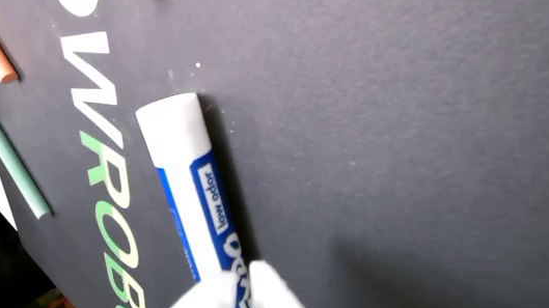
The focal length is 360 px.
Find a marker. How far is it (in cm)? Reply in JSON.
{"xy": [171, 122], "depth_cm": 9.9}
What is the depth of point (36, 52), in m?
0.18
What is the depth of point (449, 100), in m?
0.07
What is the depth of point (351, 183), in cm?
8.4
